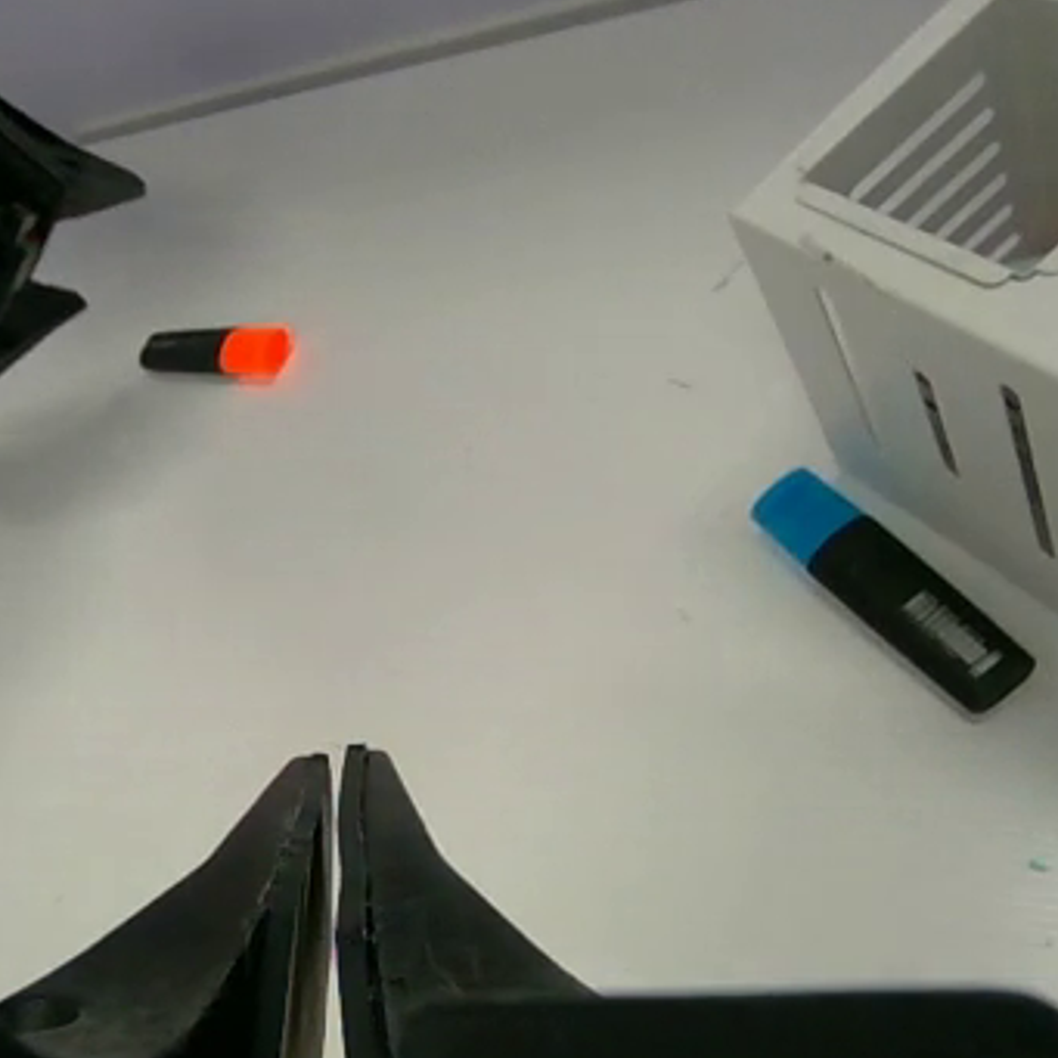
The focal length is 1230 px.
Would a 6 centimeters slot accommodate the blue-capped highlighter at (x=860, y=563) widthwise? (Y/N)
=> Y
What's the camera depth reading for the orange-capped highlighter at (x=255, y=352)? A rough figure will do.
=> 62 centimeters
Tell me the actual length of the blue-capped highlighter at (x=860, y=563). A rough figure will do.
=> 10 centimeters
